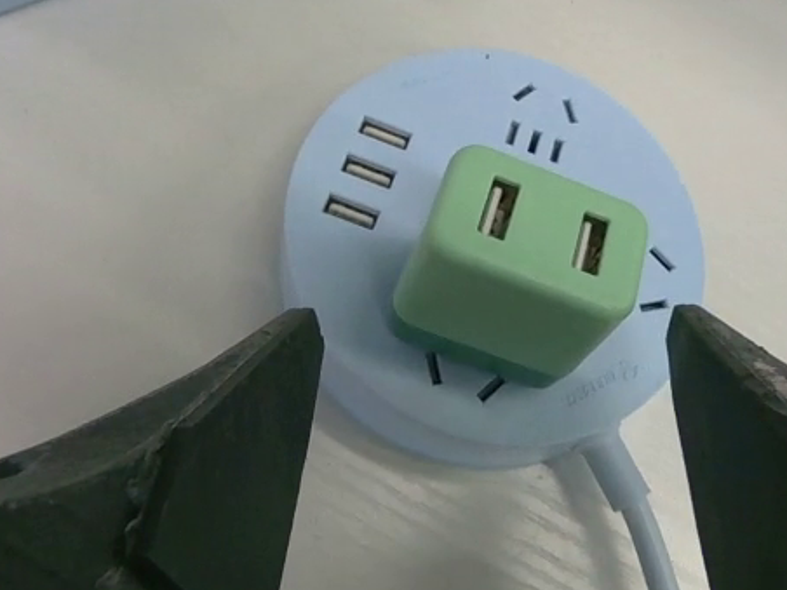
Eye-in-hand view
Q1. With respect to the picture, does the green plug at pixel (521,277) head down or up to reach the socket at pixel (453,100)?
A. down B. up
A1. B. up

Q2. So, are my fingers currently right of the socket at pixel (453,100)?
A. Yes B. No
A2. A. Yes

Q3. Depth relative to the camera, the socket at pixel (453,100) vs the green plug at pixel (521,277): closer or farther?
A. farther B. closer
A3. A. farther

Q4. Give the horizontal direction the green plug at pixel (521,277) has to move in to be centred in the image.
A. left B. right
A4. A. left

